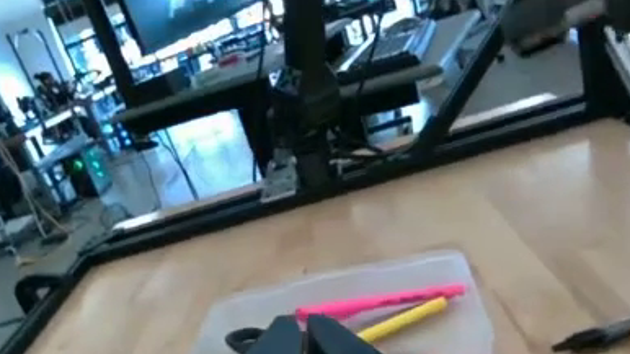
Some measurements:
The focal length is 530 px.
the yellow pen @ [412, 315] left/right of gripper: right
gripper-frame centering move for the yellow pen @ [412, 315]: right 118 millimetres and down 143 millimetres
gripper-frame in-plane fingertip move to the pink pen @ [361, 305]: right 85 millimetres and down 150 millimetres
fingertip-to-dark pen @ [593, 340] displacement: right 211 millimetres, down 120 millimetres and forward 198 millimetres
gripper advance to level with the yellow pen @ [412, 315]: 274 millimetres
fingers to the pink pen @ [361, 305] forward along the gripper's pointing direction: 305 millimetres
